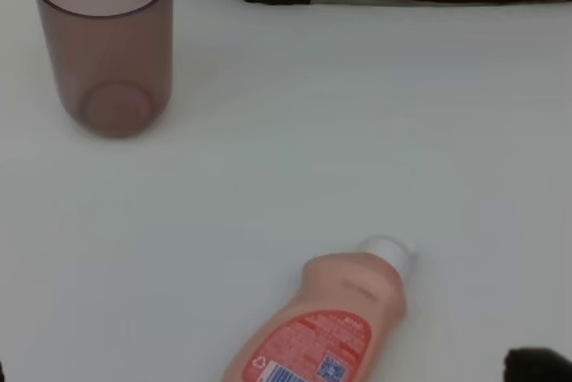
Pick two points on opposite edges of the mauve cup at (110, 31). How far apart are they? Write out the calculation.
Physical size: about 6.4 cm
Opposite edges: (44, 31), (172, 31)
Size in pixels = 172 - 44 = 128 px
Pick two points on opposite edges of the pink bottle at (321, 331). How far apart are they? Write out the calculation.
Physical size: about 4.6 cm
Opposite edges: (286, 306), (371, 367)
Size in pixels = sqrt((371 - 286)^2 + (367 - 306)^2) = 105 px
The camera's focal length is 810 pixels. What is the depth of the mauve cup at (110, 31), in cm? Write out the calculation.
Depth = focal length * physical size / size in pixels = 810 * 6.4 / 128 = 40.5 cm
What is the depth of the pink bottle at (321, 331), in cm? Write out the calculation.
Depth = focal length * physical size / size in pixels = 810 * 4.6 / 105 = 35.5 cm
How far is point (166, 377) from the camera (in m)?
0.384
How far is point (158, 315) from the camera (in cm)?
40.3
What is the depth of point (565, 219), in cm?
44.8
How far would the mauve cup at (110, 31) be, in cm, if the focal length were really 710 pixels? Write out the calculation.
Depth = focal length * physical size / size in pixels = 710 * 6.4 / 128 = 35.5 cm
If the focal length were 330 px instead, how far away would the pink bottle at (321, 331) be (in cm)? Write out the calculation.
Depth = focal length * physical size / size in pixels = 330 * 4.6 / 105 = 14.5 cm
